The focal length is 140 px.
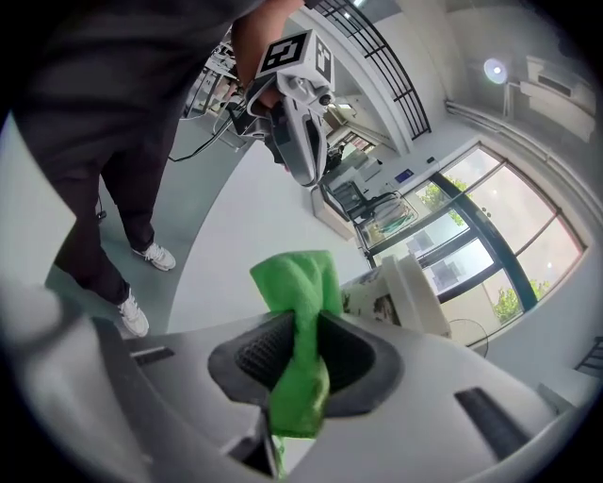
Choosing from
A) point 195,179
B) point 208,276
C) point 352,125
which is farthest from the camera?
point 352,125

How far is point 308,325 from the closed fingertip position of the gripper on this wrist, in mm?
17

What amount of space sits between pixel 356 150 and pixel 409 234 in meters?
3.44

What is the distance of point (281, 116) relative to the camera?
126 millimetres

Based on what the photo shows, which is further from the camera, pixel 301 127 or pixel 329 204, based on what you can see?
pixel 329 204

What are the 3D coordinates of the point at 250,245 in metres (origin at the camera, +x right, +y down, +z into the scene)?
(-0.104, 0.010, 0.249)

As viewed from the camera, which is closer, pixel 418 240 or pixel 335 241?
pixel 335 241

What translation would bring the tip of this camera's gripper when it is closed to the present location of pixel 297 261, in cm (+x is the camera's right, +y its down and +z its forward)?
(-0.2, -3.4, 1.7)

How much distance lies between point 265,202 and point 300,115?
0.766ft

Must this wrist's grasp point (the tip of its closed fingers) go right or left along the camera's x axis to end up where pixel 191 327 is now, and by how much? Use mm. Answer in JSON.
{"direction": "left", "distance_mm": 129}

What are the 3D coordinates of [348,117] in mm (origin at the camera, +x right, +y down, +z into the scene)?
(1773, -5290, 4865)

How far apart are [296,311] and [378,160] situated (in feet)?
15.62

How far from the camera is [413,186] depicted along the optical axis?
2.98 metres

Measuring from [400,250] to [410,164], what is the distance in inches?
93.17

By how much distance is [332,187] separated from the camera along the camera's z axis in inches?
171.60

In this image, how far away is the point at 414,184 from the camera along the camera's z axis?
9.607 ft

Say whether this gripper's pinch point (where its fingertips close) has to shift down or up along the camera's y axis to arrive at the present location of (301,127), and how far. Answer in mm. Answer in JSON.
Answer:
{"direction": "up", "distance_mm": 182}

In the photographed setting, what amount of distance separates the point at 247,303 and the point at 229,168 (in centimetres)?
250.9

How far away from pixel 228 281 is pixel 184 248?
136.4 centimetres

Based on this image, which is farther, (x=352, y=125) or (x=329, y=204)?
(x=352, y=125)

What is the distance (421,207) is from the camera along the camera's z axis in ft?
9.12

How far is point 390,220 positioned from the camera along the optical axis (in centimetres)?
284.1

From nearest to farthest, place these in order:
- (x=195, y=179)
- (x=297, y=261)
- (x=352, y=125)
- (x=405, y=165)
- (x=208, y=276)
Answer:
(x=297, y=261)
(x=208, y=276)
(x=195, y=179)
(x=405, y=165)
(x=352, y=125)

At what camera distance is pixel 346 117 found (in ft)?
16.50

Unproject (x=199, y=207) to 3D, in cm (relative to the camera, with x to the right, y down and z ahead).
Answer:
(-123.2, -37.8, 137.4)

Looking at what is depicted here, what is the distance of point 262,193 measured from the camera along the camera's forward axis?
0.35 meters

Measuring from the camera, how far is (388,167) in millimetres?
3560
